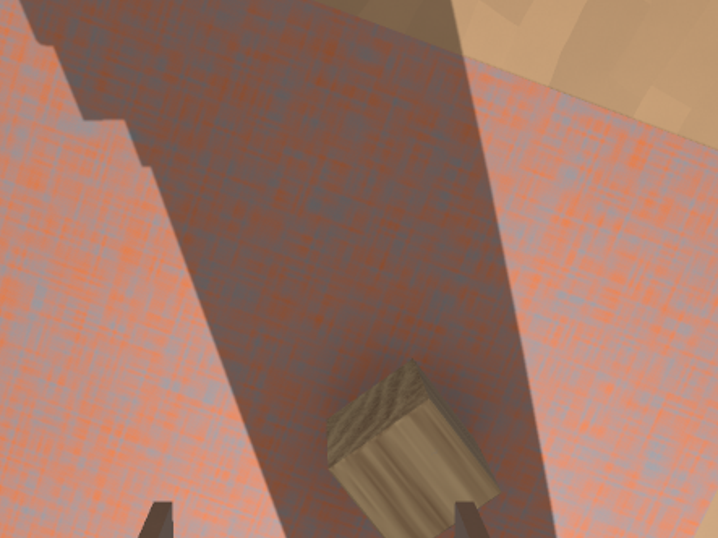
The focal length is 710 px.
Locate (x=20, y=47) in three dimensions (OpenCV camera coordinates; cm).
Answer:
(-12.3, -8.0, 24.4)

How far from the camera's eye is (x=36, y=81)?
24.7 cm

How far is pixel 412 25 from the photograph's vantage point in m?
0.252

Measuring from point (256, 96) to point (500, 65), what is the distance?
0.089m

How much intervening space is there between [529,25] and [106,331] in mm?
194

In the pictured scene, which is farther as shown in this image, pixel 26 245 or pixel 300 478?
pixel 300 478

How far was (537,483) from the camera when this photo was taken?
29.2cm

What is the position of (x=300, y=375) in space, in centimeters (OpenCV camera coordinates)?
(-2.3, 4.1, 27.7)

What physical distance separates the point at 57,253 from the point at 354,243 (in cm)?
11.3

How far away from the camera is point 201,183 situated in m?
0.259

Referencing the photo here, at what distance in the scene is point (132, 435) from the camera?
0.911 ft

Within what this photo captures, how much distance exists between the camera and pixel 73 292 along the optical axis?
0.264 m

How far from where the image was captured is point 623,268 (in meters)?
0.275

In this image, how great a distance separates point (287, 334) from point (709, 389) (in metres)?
0.164

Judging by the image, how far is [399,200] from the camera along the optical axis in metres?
0.265
